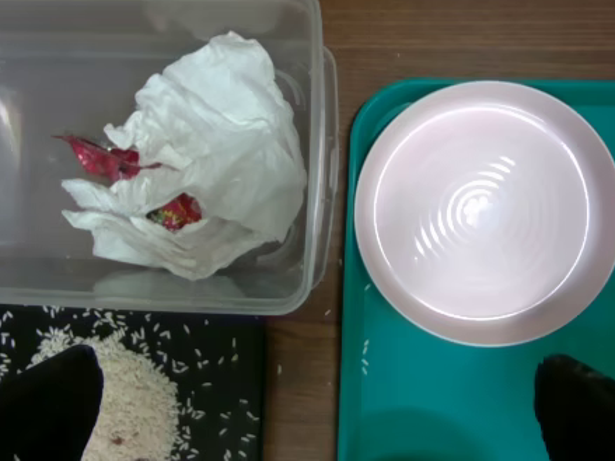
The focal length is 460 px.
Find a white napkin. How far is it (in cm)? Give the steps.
Location: (209, 126)
Edges: (92, 234), (292, 112)
Apparent size = sqrt((292 - 92)**2 + (234 - 112)**2) = 234 px
Physical size ~ 16.0 cm
Depth = focal length * physical size / apparent size = 460 * 16.0 / 234 = 31.5 cm
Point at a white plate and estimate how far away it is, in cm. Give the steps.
Location: (489, 203)
Edges: (489, 81), (489, 345)
Apparent size = 345 - 81 = 264 px
Physical size ~ 18.4 cm
Depth = focal length * physical size / apparent size = 460 * 18.4 / 264 = 32.1 cm
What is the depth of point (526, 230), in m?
0.330
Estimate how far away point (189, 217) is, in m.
0.292
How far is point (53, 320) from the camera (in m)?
0.355
